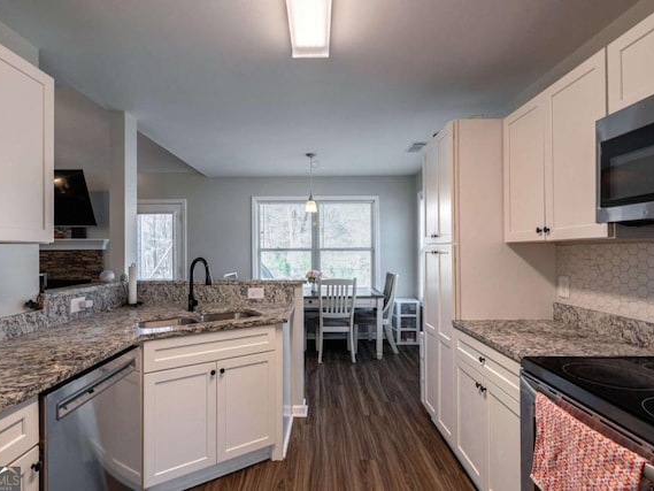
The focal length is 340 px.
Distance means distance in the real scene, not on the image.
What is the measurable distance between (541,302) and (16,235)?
265cm

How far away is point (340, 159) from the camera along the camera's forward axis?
13.9 feet

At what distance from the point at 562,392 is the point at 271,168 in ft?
13.5

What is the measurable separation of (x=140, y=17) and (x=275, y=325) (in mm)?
1742

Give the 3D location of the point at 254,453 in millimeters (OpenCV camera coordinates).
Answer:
(-441, 1260, 2020)

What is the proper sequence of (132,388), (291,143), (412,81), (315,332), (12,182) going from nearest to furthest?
(12,182), (132,388), (412,81), (291,143), (315,332)

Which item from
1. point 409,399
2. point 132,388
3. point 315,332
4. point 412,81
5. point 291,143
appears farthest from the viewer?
point 315,332

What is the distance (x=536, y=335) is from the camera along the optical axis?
171cm

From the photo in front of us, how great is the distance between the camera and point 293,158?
4.12 meters

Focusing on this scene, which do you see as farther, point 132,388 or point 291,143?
point 291,143

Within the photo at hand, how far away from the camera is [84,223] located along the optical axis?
3735 millimetres

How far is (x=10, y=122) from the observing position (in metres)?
1.26

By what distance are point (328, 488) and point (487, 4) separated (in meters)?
2.55

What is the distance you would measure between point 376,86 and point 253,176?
3138 mm

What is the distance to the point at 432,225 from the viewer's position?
2.44 meters

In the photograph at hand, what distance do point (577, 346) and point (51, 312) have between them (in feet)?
8.70

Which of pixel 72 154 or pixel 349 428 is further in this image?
pixel 72 154

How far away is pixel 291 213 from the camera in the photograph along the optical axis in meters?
5.23

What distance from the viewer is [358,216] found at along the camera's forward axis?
525 cm

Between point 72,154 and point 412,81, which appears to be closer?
point 412,81

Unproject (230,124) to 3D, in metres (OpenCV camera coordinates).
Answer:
(-0.87, -1.08, 2.97)

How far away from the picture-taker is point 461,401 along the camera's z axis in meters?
1.94

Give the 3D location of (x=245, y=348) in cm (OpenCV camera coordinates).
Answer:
(-47, 59, 191)
